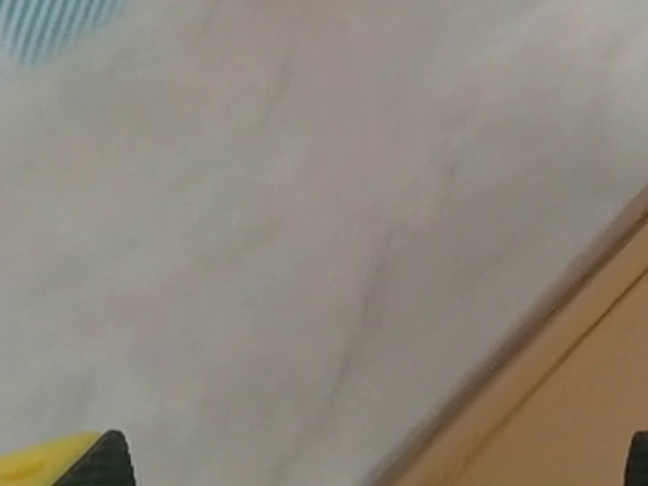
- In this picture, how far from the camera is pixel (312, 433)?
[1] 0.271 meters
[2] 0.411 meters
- [2] 0.411 meters
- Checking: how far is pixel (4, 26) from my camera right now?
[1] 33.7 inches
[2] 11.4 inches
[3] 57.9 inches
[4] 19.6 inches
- [4] 19.6 inches
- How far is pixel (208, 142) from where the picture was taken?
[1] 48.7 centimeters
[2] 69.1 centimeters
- [1] 48.7 centimeters
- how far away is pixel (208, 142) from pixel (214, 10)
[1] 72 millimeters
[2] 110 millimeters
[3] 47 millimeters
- [2] 110 millimeters
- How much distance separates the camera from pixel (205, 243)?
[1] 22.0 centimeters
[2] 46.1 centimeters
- [2] 46.1 centimeters
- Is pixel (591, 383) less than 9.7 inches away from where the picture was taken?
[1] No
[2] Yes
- [1] No
